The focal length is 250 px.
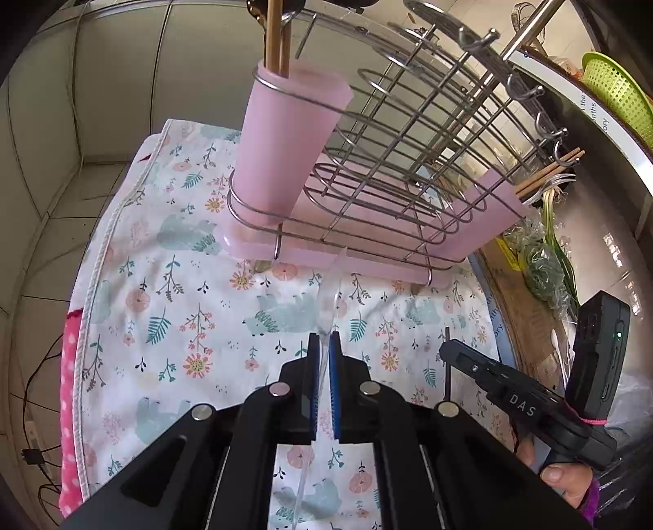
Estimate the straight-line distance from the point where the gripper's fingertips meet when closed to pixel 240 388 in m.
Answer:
0.09

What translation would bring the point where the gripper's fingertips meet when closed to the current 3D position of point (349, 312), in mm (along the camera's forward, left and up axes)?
(114, -25, 1)

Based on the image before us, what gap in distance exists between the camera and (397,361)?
9.55 inches

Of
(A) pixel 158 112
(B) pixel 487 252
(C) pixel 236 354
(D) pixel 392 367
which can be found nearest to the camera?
(C) pixel 236 354

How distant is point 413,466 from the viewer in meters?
0.05

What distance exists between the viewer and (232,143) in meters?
0.27

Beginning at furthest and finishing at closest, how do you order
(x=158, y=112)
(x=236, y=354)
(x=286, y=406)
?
(x=158, y=112), (x=236, y=354), (x=286, y=406)

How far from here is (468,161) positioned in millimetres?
408

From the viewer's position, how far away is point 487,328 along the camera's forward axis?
0.32 m

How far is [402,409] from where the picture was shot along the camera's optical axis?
0.07 m

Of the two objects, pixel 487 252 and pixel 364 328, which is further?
pixel 487 252

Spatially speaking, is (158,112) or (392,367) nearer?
(392,367)

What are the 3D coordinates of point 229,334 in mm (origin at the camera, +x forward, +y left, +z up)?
(188, 76, -45)

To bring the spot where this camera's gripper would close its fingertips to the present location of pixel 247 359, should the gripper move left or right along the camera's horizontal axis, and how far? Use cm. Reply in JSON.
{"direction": "left", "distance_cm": 6.2}

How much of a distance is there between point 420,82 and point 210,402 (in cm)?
110.4

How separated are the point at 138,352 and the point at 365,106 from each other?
100.3 cm

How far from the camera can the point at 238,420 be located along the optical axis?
6.5 cm

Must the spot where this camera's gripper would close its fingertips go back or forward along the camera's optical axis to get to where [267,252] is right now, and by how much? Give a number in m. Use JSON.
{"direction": "forward", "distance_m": 0.075}

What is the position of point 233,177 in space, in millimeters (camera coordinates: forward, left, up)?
(178, 72, 79)

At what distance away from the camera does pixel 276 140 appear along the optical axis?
0.13 metres

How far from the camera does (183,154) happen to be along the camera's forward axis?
0.25 metres

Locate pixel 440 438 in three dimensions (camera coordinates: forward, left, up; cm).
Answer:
(5.7, -3.5, -4.8)

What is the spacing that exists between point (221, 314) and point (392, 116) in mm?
1016

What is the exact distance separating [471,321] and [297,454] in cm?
29.5

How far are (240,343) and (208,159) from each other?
225 mm

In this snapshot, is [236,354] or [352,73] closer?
[236,354]

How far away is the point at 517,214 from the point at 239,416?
261 millimetres
